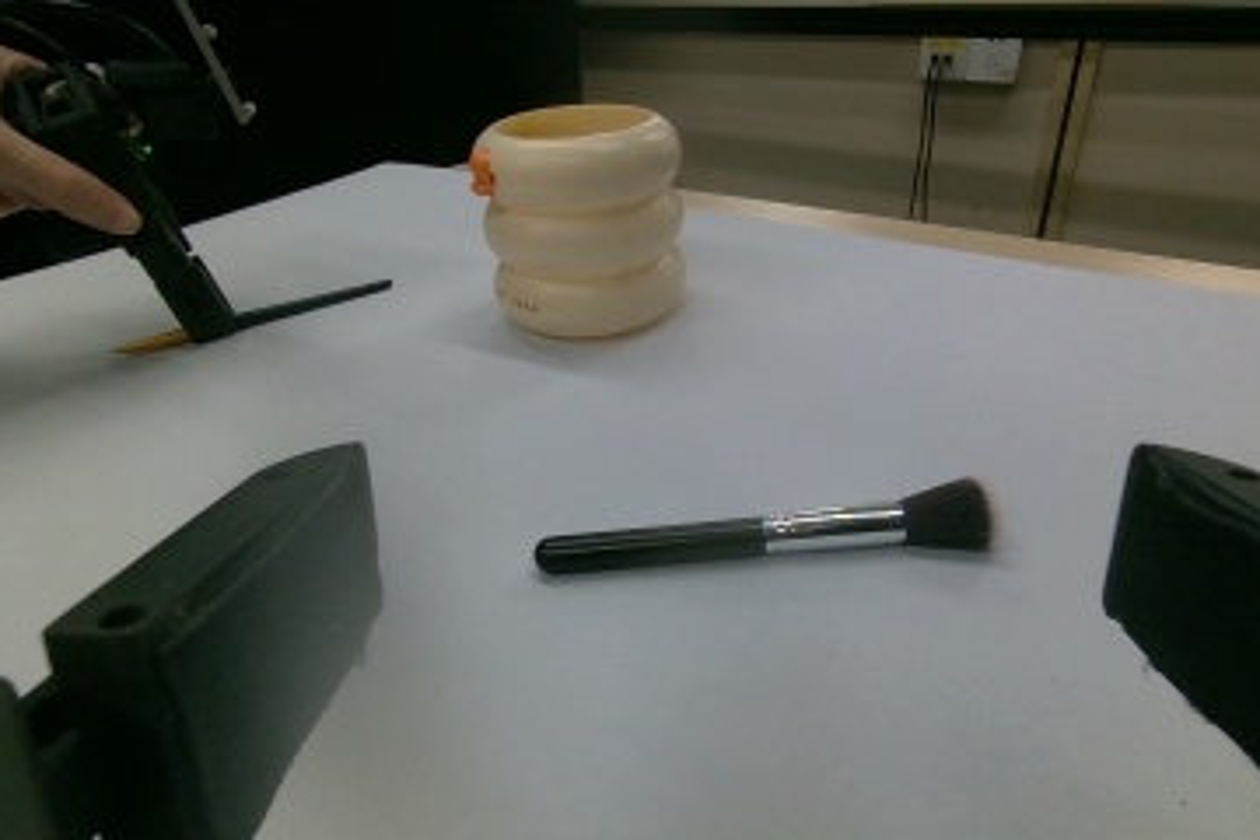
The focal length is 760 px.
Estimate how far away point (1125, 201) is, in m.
1.377
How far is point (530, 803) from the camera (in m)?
0.182
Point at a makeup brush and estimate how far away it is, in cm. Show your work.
Location: (943, 516)
Endpoints: (543, 539), (990, 514)
Apparent span = √((990 − 543)² + (539 − 514)²) = 448 px
Actual span ≈ 14.4 cm
Depth = focal length × actual span ÷ apparent span = 760 × 14.4 ÷ 448 = 24.4 cm
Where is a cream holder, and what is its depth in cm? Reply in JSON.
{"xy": [575, 166], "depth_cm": 33.5}
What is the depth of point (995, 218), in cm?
150.8
